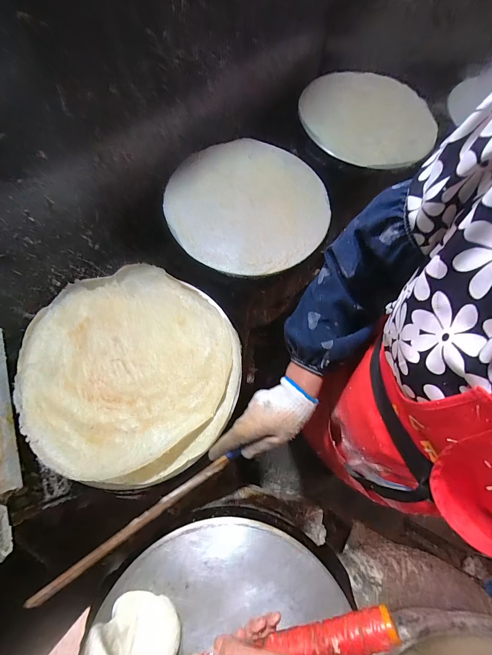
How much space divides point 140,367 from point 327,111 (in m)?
0.909

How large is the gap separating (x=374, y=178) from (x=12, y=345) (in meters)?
1.192

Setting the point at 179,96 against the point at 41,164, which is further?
the point at 179,96

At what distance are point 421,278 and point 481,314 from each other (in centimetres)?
5.2

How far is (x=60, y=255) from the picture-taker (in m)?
0.803

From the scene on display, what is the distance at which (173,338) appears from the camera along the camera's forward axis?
1.751ft

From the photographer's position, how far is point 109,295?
559mm

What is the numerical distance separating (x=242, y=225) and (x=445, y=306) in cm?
50.1

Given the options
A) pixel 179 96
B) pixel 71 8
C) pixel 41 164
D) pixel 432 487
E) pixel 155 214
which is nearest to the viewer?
pixel 432 487

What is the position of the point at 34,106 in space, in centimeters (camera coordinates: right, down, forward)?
(-38.4, -40.2, 51.2)

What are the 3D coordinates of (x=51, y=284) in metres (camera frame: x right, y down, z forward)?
(-0.583, -0.130, 0.844)

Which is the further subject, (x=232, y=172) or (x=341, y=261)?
(x=232, y=172)

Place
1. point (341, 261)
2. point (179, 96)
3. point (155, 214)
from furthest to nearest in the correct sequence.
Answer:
1. point (155, 214)
2. point (179, 96)
3. point (341, 261)

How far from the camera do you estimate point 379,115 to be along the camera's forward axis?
2.957ft

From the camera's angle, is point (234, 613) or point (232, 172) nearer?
point (234, 613)

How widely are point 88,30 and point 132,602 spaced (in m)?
0.931

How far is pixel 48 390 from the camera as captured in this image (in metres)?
0.496

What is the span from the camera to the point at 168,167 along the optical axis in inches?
32.49

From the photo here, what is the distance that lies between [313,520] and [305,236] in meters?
0.838

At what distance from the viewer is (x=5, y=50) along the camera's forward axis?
1.437 feet

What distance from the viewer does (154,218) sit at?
92.3 centimetres

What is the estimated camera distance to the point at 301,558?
0.425m

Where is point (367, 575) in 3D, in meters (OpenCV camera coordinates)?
(0.299, 0.614, 0.694)
